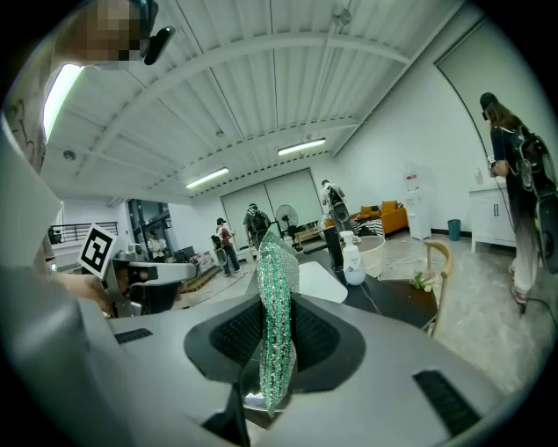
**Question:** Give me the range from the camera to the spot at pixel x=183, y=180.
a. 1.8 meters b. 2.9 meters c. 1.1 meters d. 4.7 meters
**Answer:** b. 2.9 meters

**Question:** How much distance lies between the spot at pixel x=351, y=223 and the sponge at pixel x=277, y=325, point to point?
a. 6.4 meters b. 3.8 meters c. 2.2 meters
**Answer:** b. 3.8 meters

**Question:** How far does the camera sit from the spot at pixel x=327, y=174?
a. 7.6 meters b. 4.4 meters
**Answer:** b. 4.4 meters

